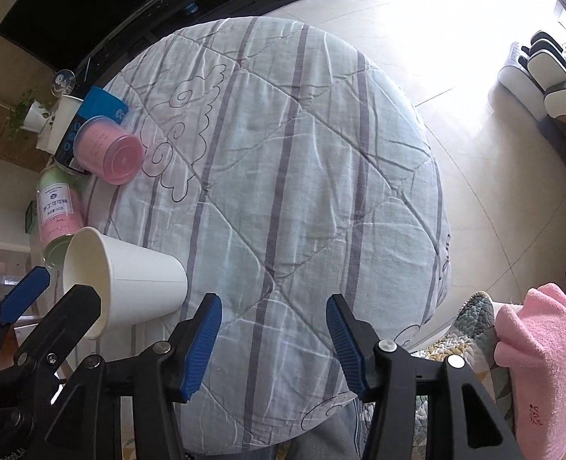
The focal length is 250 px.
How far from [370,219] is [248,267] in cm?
9.5

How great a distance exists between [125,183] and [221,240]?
0.15 m

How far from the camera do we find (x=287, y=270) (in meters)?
0.17

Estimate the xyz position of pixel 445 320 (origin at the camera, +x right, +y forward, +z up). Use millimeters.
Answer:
(605, 726, -327)

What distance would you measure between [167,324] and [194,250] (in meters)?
0.07

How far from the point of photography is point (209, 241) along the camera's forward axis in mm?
193

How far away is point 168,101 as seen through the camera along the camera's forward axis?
237 mm

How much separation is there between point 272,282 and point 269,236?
3.3cm

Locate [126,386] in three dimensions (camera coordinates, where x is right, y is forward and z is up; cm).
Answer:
(-4.9, 5.5, -5.0)

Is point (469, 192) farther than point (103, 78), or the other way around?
point (103, 78)

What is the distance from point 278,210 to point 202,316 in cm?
10.5

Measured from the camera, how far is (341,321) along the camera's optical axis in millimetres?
89

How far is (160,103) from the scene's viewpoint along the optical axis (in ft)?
0.79

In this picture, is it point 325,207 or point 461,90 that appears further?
point 461,90

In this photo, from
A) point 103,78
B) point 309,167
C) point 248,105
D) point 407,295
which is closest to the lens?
point 407,295

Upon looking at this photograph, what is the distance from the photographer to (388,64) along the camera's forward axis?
3.067 ft

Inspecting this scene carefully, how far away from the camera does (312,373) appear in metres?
0.16

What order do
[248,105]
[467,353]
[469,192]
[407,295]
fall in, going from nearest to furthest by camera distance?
1. [407,295]
2. [248,105]
3. [467,353]
4. [469,192]

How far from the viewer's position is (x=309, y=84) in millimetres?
193

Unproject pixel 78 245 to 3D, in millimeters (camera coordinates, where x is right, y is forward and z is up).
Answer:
(-139, 126, -9)

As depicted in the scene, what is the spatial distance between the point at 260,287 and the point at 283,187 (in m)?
0.08

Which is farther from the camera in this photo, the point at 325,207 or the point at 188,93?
the point at 188,93

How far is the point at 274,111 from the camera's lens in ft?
0.65
